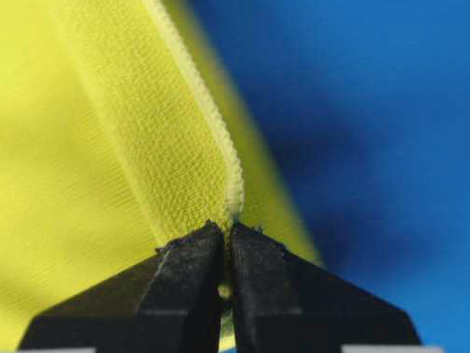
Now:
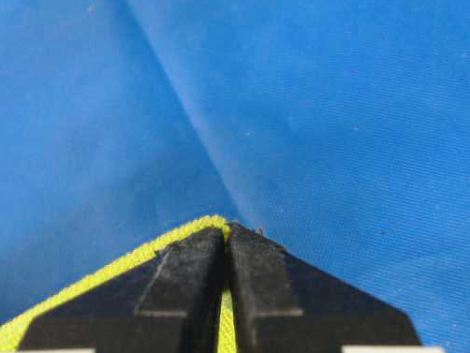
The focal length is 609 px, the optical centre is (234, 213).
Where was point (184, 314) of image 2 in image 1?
on the gripper
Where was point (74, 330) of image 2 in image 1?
on the gripper
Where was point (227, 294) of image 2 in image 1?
moved
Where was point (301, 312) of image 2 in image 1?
on the gripper
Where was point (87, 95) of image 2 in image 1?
out of view
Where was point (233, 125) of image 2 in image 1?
out of view
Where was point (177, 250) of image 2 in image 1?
on the gripper
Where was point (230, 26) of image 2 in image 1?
out of view
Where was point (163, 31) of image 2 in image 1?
out of view
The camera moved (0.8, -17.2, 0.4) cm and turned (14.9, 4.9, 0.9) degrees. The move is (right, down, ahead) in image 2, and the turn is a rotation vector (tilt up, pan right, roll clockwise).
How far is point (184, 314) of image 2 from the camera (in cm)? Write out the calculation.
In image 1: it moves with the camera, so can't triangulate
Depth ~ 9.0 cm
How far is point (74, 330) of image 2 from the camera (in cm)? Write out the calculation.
In image 1: it moves with the camera, so can't triangulate
Depth ~ 8.2 cm
